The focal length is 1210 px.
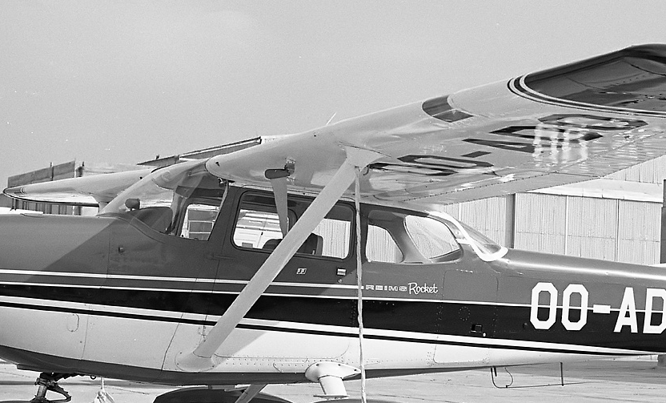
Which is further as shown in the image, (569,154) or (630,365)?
(630,365)

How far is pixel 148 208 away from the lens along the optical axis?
8867 millimetres

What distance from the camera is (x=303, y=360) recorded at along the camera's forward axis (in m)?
8.86

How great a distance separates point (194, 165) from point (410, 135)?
199cm

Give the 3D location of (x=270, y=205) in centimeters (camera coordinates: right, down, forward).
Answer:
(-45, 3, 888)

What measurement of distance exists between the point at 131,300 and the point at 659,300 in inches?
166

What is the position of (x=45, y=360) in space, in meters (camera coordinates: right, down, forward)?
(-1.96, 1.09, 8.49)

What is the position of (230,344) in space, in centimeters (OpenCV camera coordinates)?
(-72, 102, 870)

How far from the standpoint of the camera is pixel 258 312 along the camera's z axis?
8742mm

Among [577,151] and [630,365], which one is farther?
[630,365]

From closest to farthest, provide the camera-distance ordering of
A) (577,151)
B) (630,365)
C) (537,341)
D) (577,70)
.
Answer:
(577,70)
(577,151)
(537,341)
(630,365)

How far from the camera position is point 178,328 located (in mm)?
8645

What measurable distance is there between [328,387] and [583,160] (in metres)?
2.38

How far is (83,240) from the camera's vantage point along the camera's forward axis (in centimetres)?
853

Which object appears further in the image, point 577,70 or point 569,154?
point 569,154

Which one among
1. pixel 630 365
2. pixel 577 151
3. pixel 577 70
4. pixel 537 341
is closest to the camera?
pixel 577 70

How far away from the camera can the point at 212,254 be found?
8.75 metres

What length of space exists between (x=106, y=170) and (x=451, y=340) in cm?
2498

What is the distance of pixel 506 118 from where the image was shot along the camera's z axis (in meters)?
7.18

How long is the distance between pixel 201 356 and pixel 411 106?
2.48m

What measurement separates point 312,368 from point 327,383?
25cm

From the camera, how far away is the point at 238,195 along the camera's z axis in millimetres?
8852

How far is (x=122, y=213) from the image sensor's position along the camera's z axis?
888cm
